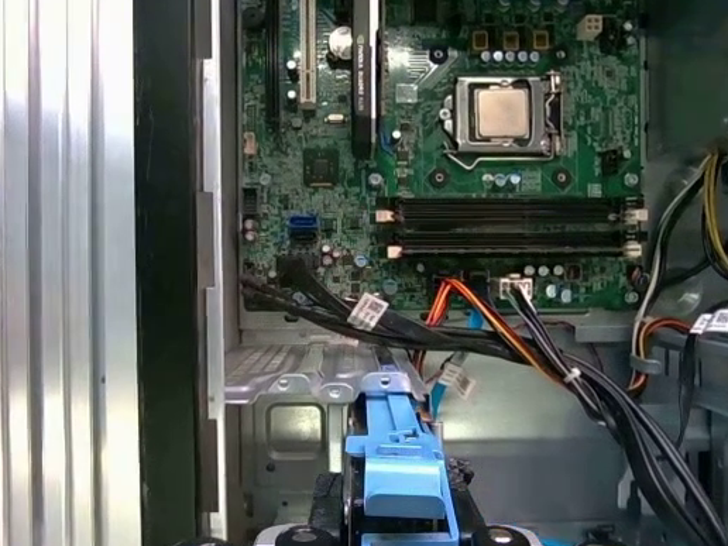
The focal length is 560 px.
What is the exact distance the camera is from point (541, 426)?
1.183 feet

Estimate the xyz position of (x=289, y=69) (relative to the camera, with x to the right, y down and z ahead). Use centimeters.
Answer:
(-4.4, -11.9, 32.8)

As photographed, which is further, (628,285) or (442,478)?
(628,285)

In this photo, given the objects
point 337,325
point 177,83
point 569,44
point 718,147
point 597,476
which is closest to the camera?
point 177,83

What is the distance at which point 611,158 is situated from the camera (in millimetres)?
333

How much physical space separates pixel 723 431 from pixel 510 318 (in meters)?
0.150

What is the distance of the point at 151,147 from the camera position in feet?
0.584

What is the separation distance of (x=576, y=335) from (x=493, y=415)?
0.241 ft

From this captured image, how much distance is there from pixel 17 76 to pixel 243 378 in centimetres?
27.1

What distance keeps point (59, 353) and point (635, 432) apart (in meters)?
0.336

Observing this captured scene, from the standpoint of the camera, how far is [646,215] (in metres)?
0.324

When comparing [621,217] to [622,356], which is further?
[622,356]

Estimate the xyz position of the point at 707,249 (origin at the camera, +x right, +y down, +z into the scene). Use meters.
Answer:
(0.198, -0.014, 0.320)

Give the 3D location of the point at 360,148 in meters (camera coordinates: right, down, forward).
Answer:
(-0.002, -0.063, 0.285)

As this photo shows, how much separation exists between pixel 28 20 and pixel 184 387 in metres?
0.302

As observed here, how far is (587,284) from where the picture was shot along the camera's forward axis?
0.342m

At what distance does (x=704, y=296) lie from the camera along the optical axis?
0.350 metres

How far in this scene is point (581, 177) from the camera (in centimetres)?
34.1

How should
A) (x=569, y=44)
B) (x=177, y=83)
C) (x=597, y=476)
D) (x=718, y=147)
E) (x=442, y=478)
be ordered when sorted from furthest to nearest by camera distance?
(x=597, y=476), (x=569, y=44), (x=718, y=147), (x=177, y=83), (x=442, y=478)

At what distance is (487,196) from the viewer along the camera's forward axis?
0.339m

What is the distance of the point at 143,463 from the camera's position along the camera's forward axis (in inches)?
7.06

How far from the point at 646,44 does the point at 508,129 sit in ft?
0.353

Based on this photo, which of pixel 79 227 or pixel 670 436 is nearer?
pixel 670 436
